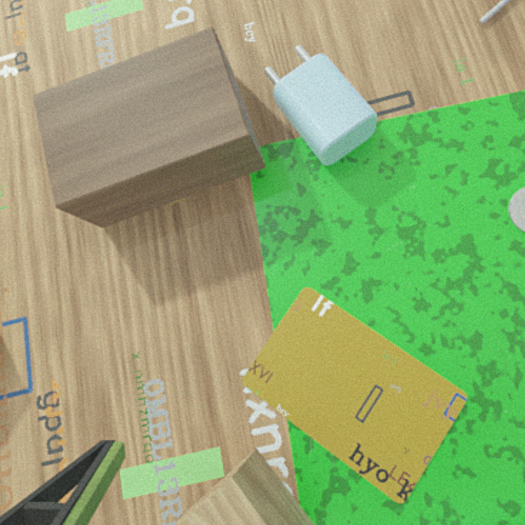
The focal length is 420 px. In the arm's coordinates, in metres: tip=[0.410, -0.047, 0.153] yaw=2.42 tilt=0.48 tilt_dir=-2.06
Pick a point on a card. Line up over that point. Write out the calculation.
Card: at (355, 393)
Where the gripper would land: (345, 397)
Gap right in the picture ≈ 0.004 m
Gap up in the picture ≈ 0.003 m
Picture right, in the arm's axes = (cos(yaw), sin(yaw)) = (cos(2.42), sin(2.42)) = (-0.751, 0.661)
Picture up, in the arm's axes = (-sin(yaw), cos(yaw)) = (-0.661, -0.751)
Move = gap right × picture right + gap up × picture up = 0.004 × (-0.751, 0.661) + 0.003 × (-0.661, -0.751) = (-0.005, 0.000) m
New position = tip + move = (0.410, -0.047) + (-0.005, 0.000) = (0.405, -0.047) m
Distance to move = √((-0.005)² + 0.000²) = 0.005 m
Lined up already (within 0.02 m)? 0.005 < 0.02, so yes
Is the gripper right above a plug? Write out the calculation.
Plug: at (323, 107)
Where the gripper would land: (345, 397)
Gap right in the picture ≈ -0.010 m
Gap up in the picture ≈ 0.130 m
Picture right, in the arm's axes = (cos(yaw), sin(yaw)) = (cos(2.42), sin(2.42)) = (-0.751, 0.661)
Picture up, in the arm's axes = (-sin(yaw), cos(yaw)) = (-0.661, -0.751)
Move = gap right × picture right + gap up × picture up = -0.010 × (-0.751, 0.661) + 0.130 × (-0.661, -0.751) = (-0.078, -0.104) m
New position = tip + move = (0.410, -0.047) + (-0.078, -0.104) = (0.332, -0.151) m
Distance to move = √((-0.078)² + (-0.104)²) = 0.130 m
Lined up (within 0.02 m)? 0.130 ≥ 0.02, so no
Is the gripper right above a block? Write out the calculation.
Block: at (146, 131)
Where the gripper would land: (345, 397)
Gap right in the picture ≈ -0.087 m
Gap up in the picture ≈ 0.113 m
Picture right, in the arm's axes = (cos(yaw), sin(yaw)) = (cos(2.42), sin(2.42)) = (-0.751, 0.661)
Picture up, in the arm's axes = (-sin(yaw), cos(yaw)) = (-0.661, -0.751)
Move = gap right × picture right + gap up × picture up = -0.087 × (-0.751, 0.661) + 0.113 × (-0.661, -0.751) = (-0.009, -0.142) m
New position = tip + move = (0.410, -0.047) + (-0.009, -0.142) = (0.401, -0.189) m
Distance to move = √((-0.009)² + (-0.142)²) = 0.142 m
Lined up (within 0.02 m)? 0.142 ≥ 0.02, so no
